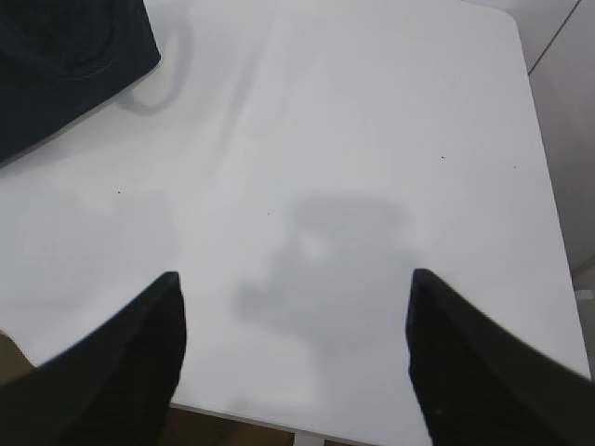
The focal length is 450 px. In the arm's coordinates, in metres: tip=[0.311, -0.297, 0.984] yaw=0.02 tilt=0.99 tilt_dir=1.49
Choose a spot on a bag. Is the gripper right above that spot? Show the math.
Bag: at (71, 53)
Where the gripper would land: (237, 417)
Offset right in the picture: about -0.142 m
Offset up in the picture: about 0.240 m
Picture right, in the arm's axes = (cos(yaw), sin(yaw)) = (cos(0.02), sin(0.02)) = (1.000, 0.020)
Picture up, in the arm's axes = (-sin(yaw), cos(yaw)) = (-0.020, 1.000)
Move = offset right * picture right + offset up * picture up = -0.142 * (1.000, 0.020) + 0.240 * (-0.020, 1.000) = (-0.147, 0.237) m
Goal = tip + move = (0.311, -0.297) + (-0.147, 0.237) = (0.164, -0.060) m
Distance to move = sqrt((-0.147)^2 + 0.237^2) = 0.279 m
Lined up (within 0.02 m)? 0.279 >= 0.02, so no
